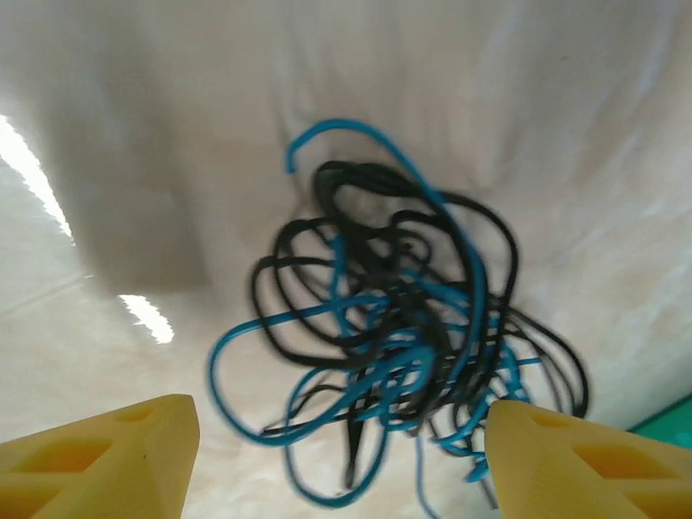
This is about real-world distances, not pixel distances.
est. distance the spot at pixel column 678, row 221 to the spot at pixel column 264, row 123:
5.7 inches
the spot at pixel column 678, row 202 z distance from camera:
5.4 inches
line length the spot at pixel column 678, row 202 to the spot at pixel column 169, row 450:
6.5 inches
the spot at pixel column 211, row 284 vs the spot at pixel column 314, row 35 depth delta:
1.0 inches
the spot at pixel column 211, row 284 distance from the spot at pixel column 314, row 35:
2.4 inches
the spot at pixel column 545, row 103 depth from viewpoint:
4.0 inches
